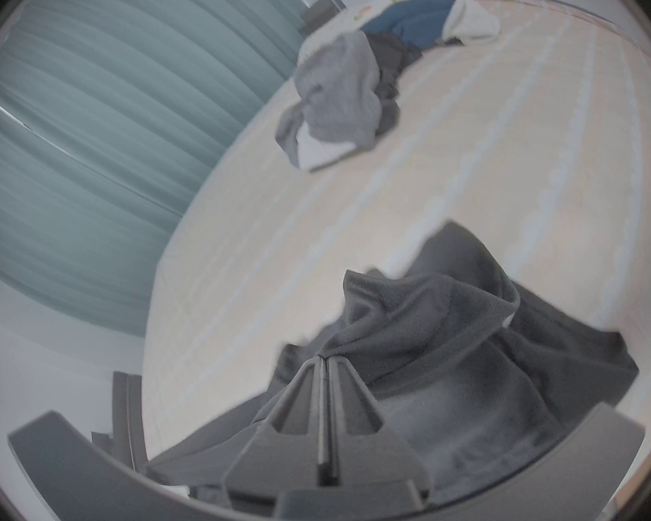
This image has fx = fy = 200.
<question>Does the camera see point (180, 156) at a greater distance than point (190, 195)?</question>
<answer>No</answer>
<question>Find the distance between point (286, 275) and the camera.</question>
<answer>It's about 24.6 centimetres away.</answer>
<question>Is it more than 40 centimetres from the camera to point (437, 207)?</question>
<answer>No</answer>
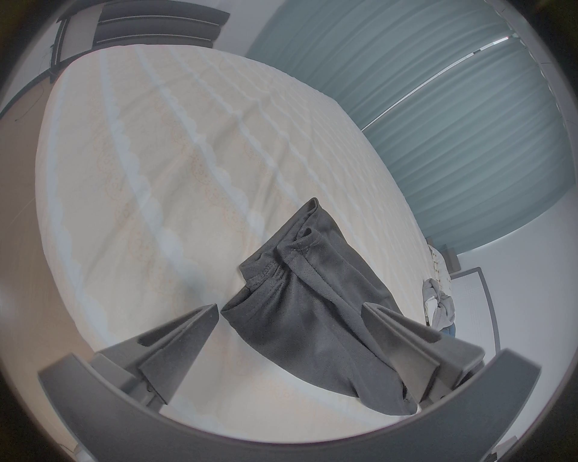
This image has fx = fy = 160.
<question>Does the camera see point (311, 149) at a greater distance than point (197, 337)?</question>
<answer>Yes</answer>
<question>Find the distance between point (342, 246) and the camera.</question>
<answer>It's about 20.7 centimetres away.</answer>
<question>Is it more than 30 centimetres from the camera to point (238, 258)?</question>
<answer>No</answer>
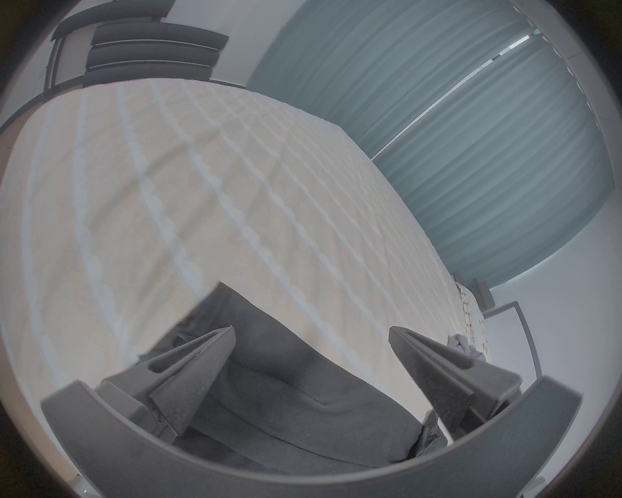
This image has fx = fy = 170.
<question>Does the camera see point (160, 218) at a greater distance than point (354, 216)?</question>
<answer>No</answer>
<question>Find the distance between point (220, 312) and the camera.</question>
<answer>It's about 12.0 centimetres away.</answer>
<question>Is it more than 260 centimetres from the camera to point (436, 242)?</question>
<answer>No</answer>
